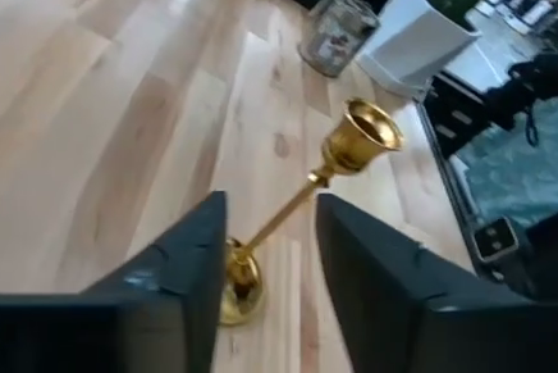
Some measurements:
side-to-side offset of the brass candle stick holder at pixel [366, 135] from fingertips
In mm, please. Roughly is fine. Answer in JSON. Use signs: + is right.
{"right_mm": 49}
Tell me the along-axis distance from the gripper's tips to the brass candle stick holder at pixel [366, 135]. In mm, please. Roughly is fine. Answer in JSON.
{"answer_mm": 81}
